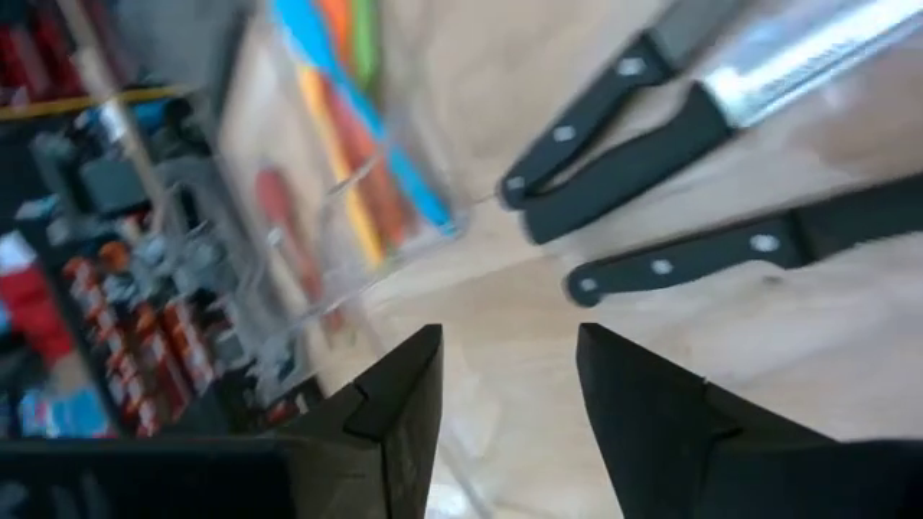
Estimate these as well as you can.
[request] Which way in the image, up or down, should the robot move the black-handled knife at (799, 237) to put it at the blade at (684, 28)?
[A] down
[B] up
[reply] [B] up
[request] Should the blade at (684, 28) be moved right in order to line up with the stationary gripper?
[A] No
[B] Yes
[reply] [A] No
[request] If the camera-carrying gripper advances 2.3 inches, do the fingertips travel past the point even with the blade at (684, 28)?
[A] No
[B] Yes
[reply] [A] No
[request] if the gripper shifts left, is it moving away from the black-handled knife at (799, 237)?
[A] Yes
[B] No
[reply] [A] Yes
